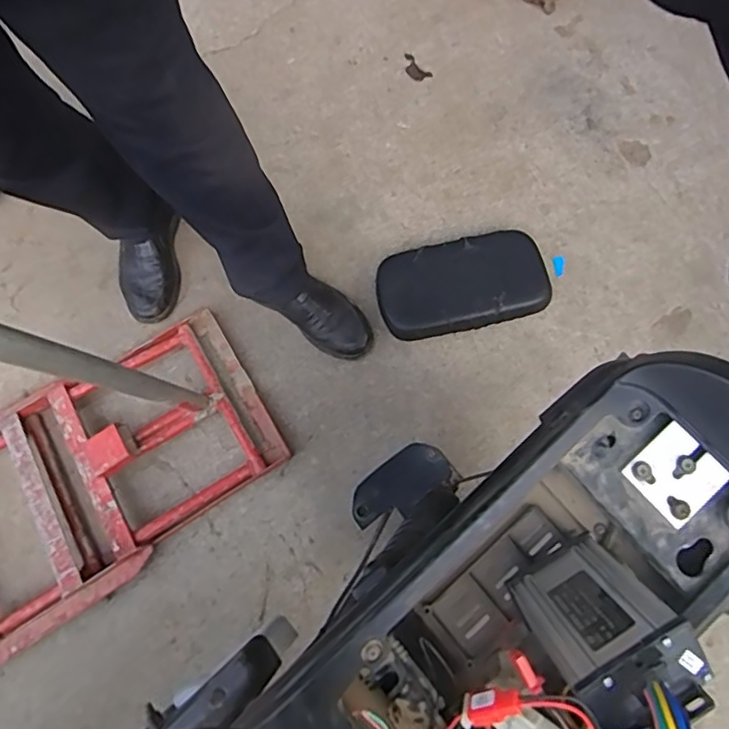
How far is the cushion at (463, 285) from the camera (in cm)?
103.6
